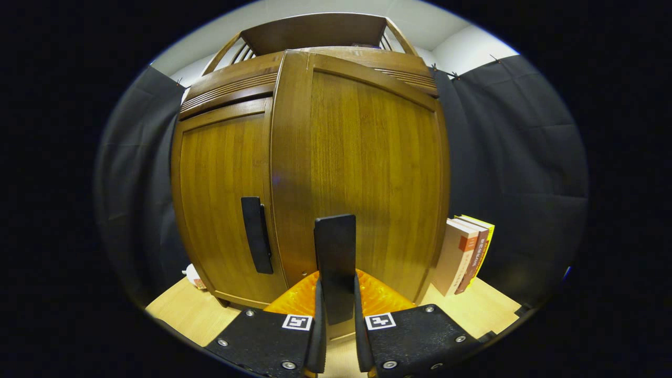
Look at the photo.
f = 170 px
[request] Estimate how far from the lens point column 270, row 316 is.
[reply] approximately 6.8 centimetres
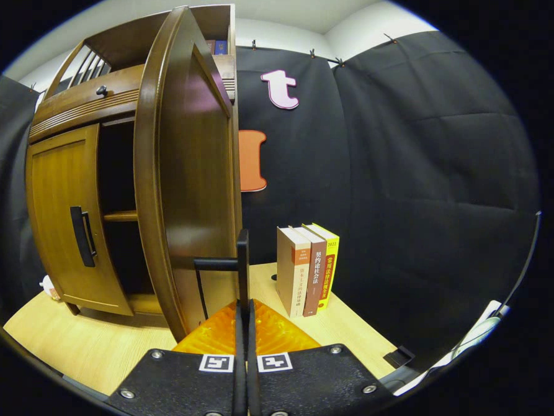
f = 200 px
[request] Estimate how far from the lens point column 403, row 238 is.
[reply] approximately 72.9 centimetres
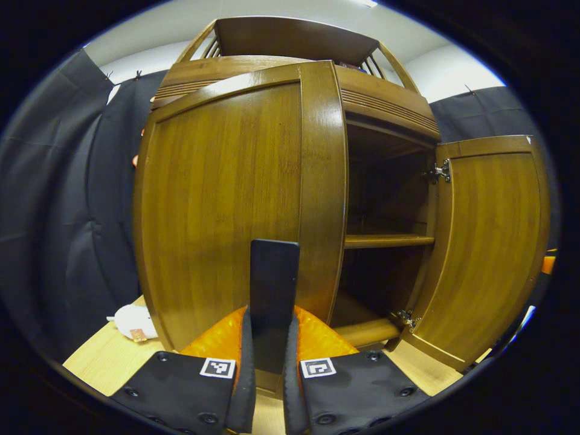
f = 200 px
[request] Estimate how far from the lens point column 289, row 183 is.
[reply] approximately 16.6 centimetres
